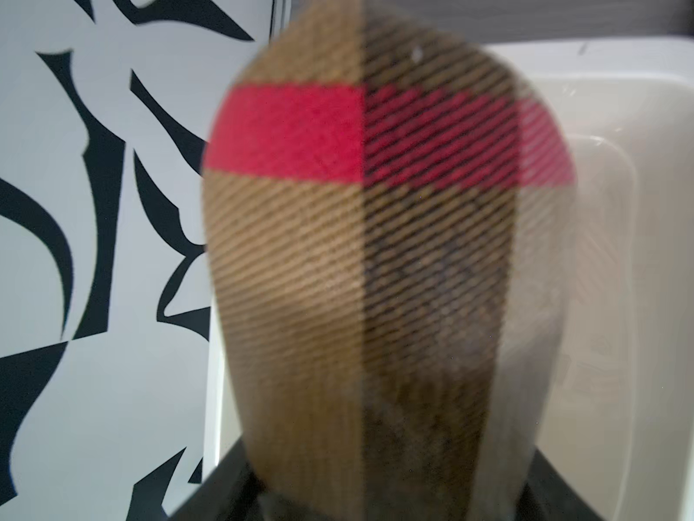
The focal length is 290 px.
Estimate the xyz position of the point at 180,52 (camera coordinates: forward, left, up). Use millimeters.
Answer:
(314, 171, 202)

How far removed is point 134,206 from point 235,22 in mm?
233

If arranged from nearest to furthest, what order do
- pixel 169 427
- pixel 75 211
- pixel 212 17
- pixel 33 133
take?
1. pixel 33 133
2. pixel 75 211
3. pixel 212 17
4. pixel 169 427

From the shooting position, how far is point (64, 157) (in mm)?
253

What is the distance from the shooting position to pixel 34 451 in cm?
27.4

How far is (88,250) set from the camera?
27.9 centimetres

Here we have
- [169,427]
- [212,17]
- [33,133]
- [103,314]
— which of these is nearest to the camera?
[33,133]

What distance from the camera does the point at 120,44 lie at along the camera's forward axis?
27.0cm

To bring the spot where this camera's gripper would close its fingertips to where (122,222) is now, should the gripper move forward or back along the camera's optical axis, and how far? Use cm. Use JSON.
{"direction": "forward", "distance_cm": 20.1}

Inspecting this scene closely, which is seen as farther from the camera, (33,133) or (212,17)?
(212,17)

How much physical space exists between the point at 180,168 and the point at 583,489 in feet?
1.536

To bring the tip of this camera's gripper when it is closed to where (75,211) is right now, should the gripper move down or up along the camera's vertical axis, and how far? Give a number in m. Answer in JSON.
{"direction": "up", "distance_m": 0.086}

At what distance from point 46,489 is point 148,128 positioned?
31.3cm

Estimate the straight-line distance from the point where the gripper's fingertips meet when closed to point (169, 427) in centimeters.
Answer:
38.6

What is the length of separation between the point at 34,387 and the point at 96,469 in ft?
0.360

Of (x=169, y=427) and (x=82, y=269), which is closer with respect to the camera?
(x=82, y=269)

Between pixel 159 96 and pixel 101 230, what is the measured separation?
0.133 metres

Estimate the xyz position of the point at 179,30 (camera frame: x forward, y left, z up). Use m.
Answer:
(0.309, 0.169, 0.220)

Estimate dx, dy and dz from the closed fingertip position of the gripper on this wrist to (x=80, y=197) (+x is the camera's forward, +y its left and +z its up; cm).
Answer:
(17.0, 23.1, 9.7)

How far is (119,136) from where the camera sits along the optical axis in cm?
28.3

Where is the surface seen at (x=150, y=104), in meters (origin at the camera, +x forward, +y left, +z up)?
(0.300, 0.189, 0.142)

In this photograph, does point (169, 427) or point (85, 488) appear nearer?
point (85, 488)

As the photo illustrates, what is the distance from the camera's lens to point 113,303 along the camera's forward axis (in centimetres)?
30.4

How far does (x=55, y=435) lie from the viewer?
0.934 feet

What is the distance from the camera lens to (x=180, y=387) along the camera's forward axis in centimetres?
38.5

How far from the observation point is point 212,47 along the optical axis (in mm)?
341
